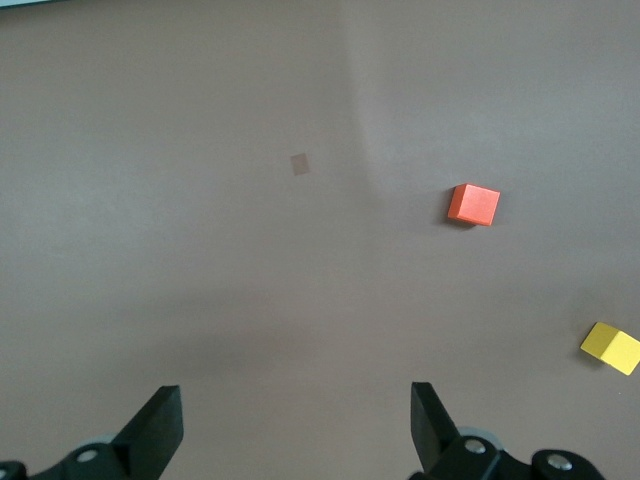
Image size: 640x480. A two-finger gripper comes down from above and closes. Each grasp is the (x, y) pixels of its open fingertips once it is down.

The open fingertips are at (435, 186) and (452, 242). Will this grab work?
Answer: No

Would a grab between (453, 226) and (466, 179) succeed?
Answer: Yes

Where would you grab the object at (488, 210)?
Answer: [[466, 227], [478, 184]]

